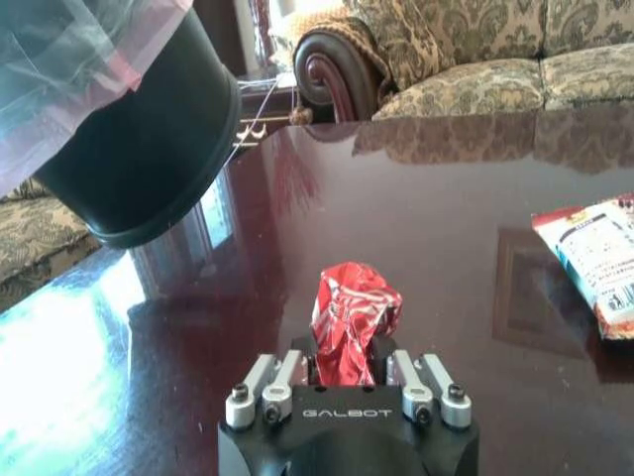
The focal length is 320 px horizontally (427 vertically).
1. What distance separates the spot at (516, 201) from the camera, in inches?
14.9 inches.
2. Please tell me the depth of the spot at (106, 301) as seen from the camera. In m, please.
0.371 meters.
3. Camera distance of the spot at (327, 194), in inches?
19.3 inches.
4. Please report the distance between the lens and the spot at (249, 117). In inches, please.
61.3 inches.
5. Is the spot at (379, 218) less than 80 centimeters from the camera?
Yes.
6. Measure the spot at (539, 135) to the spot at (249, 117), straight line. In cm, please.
129.3 centimeters.
